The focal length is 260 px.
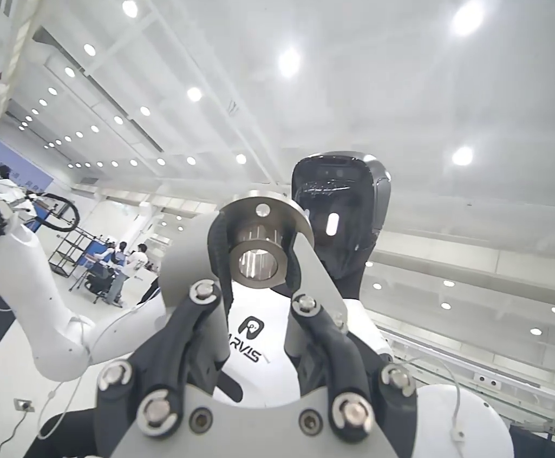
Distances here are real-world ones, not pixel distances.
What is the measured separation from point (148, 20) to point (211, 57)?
1150 mm

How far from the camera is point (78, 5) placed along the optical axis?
12.949ft

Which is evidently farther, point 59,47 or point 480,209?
point 59,47

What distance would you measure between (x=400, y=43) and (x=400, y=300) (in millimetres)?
5108

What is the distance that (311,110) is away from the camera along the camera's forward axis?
4.16m

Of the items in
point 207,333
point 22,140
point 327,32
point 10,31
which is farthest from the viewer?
point 22,140

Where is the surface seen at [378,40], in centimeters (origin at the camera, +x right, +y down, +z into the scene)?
(118.5, -221.4, 312.2)

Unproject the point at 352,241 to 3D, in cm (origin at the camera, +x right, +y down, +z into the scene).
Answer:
(12.3, 2.0, 43.5)

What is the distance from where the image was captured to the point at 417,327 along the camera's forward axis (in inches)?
252.26

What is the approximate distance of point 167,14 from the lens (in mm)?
3652

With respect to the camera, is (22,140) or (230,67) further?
(22,140)

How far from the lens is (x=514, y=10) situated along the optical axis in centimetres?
241.2

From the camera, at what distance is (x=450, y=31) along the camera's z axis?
109.95 inches

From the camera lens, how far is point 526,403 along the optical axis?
5.07 metres

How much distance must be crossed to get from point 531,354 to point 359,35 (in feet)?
20.85

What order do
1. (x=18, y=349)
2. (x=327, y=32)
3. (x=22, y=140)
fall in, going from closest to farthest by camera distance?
(x=18, y=349)
(x=327, y=32)
(x=22, y=140)

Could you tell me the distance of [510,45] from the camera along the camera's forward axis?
104.55 inches

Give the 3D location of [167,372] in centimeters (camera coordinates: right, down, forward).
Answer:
(-2.9, 3.7, 6.3)

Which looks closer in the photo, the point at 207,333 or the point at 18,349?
the point at 207,333

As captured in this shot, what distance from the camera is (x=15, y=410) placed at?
1.31 m

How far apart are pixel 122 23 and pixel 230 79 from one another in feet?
6.65

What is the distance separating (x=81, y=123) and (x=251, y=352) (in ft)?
28.45

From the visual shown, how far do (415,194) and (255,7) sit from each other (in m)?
3.71
